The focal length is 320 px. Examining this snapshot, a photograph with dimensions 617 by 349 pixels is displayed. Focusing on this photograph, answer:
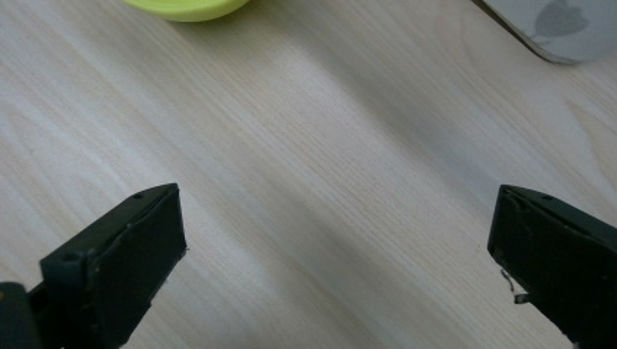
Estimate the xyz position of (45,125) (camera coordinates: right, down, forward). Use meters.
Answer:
(-0.127, -0.023, 0.152)

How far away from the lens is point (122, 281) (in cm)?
6.4

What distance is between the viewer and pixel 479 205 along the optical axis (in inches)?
5.95

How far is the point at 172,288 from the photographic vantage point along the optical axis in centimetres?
14.4

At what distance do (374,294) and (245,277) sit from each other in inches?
2.37

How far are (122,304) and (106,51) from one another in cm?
14.2

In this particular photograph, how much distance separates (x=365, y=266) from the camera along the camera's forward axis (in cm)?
14.7

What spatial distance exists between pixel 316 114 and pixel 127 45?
101 millimetres

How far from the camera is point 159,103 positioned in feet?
0.51

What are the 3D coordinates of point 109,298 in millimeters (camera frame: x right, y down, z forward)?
(-38, 24, 61)

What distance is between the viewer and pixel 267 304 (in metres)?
0.14

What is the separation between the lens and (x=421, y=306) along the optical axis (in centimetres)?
14.6

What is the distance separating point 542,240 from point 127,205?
0.317 feet

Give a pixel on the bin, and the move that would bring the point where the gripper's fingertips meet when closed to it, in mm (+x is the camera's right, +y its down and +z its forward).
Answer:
(559, 28), offset (113, -77, 40)

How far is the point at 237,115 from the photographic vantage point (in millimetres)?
154
